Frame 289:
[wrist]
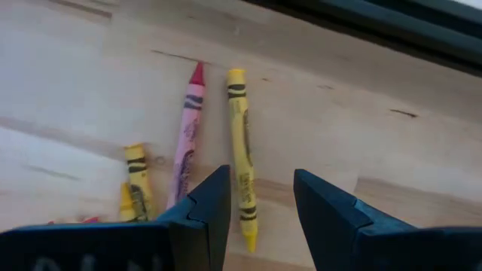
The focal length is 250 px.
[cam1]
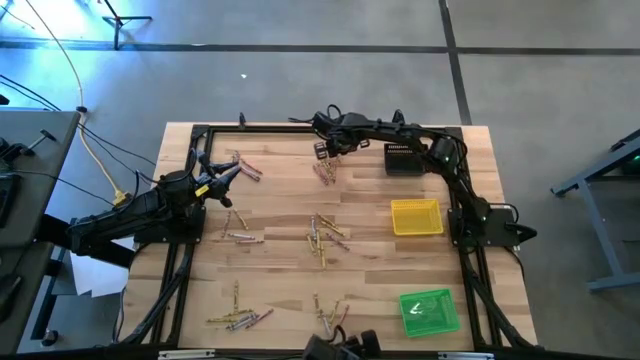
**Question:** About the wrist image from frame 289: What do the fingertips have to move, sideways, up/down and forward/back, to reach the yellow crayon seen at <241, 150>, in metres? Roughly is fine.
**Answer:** 0.01 meters left, 0.00 meters up and 0.02 meters forward.

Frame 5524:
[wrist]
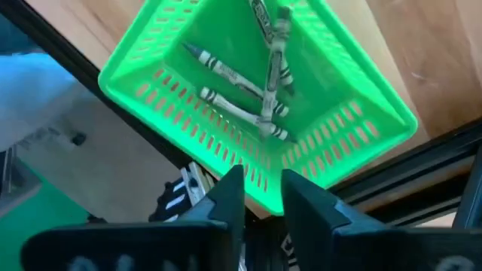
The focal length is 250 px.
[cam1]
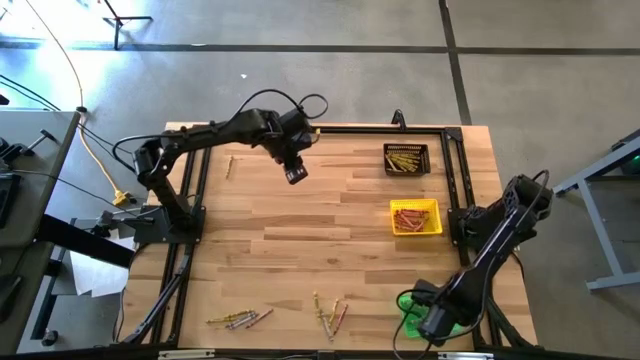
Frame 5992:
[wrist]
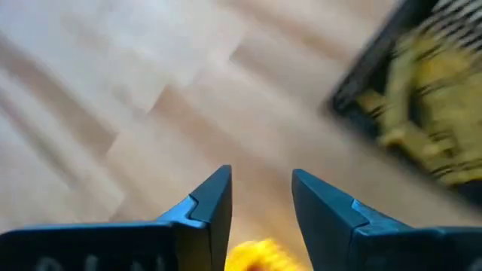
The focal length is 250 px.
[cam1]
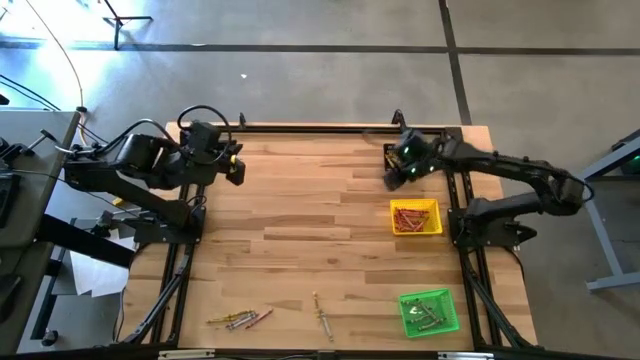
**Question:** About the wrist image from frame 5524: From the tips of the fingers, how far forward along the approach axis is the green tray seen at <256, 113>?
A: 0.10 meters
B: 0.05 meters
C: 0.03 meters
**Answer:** A

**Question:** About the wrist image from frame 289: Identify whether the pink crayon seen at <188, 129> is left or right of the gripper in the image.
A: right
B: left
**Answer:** B

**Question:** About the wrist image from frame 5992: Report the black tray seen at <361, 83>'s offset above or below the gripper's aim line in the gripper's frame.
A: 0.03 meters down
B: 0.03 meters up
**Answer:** B

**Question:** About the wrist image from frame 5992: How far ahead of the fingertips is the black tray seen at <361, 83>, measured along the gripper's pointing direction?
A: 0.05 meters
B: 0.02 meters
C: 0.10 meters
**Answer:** C

